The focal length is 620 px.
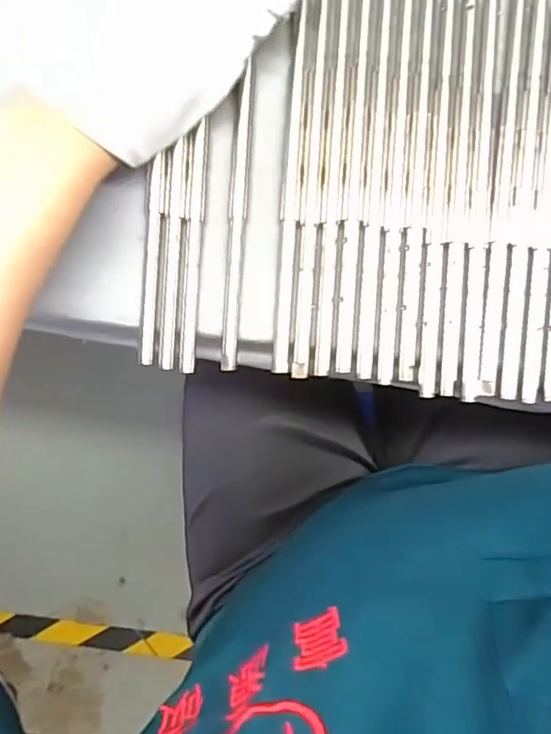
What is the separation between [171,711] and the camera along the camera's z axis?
20.6 centimetres

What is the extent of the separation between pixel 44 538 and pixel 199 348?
84.3 centimetres

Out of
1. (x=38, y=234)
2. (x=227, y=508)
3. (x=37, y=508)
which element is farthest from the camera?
(x=37, y=508)

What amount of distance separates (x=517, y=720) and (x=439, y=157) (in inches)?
9.09

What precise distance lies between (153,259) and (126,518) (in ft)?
2.874

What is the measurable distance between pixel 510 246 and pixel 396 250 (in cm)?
5.3

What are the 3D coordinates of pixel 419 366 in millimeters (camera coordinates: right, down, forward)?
(69, 0, 296)

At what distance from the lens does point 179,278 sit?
29.8 centimetres

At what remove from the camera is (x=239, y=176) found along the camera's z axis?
0.969 feet

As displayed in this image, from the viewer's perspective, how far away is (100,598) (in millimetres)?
1063

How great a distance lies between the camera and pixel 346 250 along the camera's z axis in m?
0.295

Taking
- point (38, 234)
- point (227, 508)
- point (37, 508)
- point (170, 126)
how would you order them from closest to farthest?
point (38, 234), point (170, 126), point (227, 508), point (37, 508)

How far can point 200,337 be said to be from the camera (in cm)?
30.4

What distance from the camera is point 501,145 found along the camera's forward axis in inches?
11.47

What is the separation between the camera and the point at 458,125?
291 millimetres

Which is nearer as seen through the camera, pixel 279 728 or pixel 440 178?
pixel 279 728

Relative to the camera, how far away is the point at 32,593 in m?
1.015

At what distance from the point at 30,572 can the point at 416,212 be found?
0.947 m

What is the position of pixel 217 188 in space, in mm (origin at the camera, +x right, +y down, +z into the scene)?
(-28, -88, 302)

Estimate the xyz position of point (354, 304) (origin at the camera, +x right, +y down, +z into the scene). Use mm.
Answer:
(38, -30, 296)

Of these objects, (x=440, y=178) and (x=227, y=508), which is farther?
(x=227, y=508)

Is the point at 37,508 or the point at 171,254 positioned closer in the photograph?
the point at 171,254

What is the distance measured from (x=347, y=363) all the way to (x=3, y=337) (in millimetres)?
152
